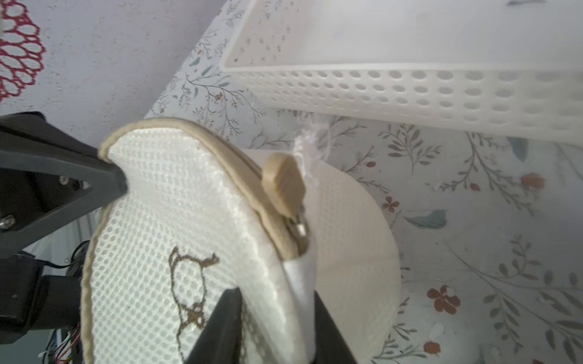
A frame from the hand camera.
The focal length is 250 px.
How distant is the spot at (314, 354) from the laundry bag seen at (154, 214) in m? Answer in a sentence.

Between the laundry bag seen at (154, 214) and the spot at (314, 354), the distance is 0.100 m.

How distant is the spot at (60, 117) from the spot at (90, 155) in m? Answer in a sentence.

Between the spot at (90, 155) and the spot at (60, 117), the distance is 0.517 m.

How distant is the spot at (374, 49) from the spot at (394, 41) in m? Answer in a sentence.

Between the spot at (394, 41) and the spot at (374, 49), the distance is 0.020 m.

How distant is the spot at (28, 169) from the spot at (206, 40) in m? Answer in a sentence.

Between the spot at (206, 40) and the spot at (28, 169), the distance is 0.468 m.

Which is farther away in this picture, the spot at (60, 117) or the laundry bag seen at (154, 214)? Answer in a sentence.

Between the laundry bag seen at (154, 214) and the spot at (60, 117), the one that lies farther from the camera is the spot at (60, 117).

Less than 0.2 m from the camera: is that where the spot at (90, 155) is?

yep

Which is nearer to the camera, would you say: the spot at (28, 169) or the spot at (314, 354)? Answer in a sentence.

Of the spot at (28, 169) and the spot at (314, 354), the one in front from the camera's view is the spot at (314, 354).

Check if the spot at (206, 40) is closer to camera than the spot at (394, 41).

nope

